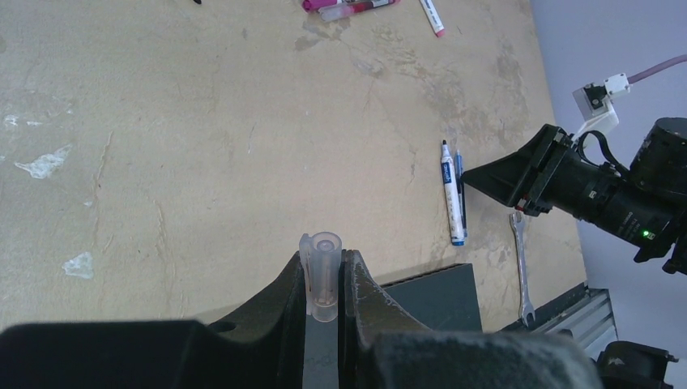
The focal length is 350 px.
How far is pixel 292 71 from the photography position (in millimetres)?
346

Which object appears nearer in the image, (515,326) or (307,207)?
(307,207)

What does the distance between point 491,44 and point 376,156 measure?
35.8 cm

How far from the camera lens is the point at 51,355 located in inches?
1.26

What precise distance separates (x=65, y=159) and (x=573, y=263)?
2.465 feet

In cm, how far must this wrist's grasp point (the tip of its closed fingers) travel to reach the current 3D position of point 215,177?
17.8

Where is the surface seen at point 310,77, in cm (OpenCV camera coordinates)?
(-4.0, -12.4, 35.9)

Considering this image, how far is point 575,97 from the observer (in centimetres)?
37.7

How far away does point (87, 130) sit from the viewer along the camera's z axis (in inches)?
9.47

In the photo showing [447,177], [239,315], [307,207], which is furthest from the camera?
[447,177]

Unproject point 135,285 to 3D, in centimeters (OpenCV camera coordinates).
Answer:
(-15.1, 6.2, 24.4)

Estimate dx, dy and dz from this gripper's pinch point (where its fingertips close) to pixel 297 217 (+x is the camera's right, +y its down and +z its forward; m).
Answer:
(-0.040, -0.006, 0.179)

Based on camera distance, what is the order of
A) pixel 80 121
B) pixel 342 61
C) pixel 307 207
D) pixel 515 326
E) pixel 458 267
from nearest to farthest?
pixel 80 121, pixel 307 207, pixel 342 61, pixel 458 267, pixel 515 326

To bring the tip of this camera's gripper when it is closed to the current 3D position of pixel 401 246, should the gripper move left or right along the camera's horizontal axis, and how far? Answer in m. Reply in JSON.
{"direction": "right", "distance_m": 0.068}

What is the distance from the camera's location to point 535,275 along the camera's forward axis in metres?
0.56

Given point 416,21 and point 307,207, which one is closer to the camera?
point 307,207

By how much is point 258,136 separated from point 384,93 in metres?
0.18

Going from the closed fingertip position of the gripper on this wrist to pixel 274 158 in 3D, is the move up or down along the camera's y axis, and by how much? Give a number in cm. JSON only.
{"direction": "up", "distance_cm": 6.0}

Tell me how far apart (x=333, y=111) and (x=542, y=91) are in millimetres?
518

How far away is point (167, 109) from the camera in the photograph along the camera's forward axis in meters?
0.27

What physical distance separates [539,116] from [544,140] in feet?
1.09

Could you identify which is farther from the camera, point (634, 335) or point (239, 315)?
point (634, 335)

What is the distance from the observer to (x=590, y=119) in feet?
1.21

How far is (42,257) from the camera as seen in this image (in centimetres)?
21.7

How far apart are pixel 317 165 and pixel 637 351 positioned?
45.4 centimetres

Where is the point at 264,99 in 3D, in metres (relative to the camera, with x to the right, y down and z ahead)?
(-0.079, -0.092, 0.324)

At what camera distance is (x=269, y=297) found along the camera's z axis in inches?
3.77
